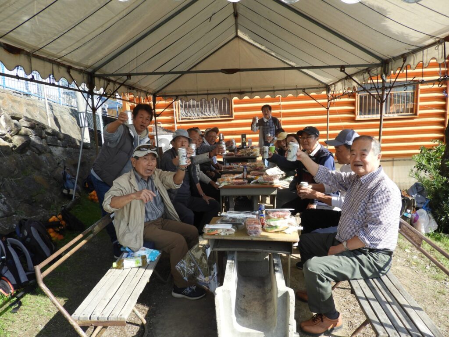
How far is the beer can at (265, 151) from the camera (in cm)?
338.0
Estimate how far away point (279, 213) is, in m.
2.105
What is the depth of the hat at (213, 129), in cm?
480.0
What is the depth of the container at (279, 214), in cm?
213.0
